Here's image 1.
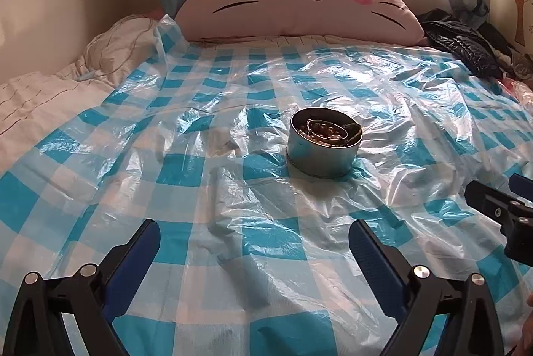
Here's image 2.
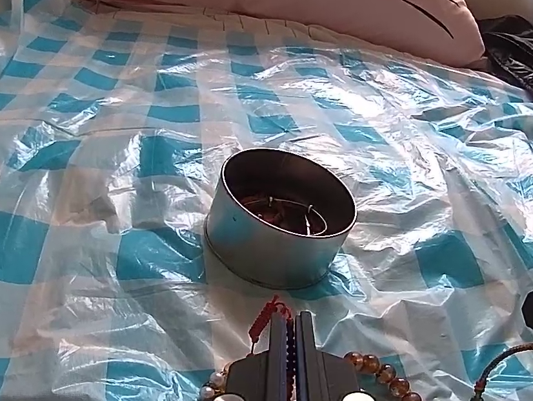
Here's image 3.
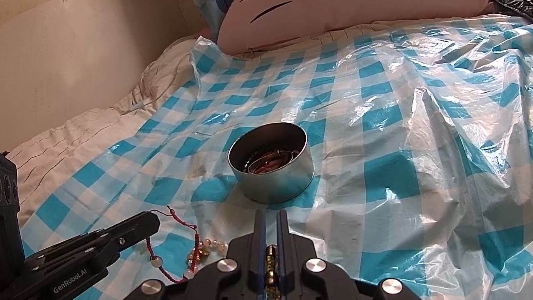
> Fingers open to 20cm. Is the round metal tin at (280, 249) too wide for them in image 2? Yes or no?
No.
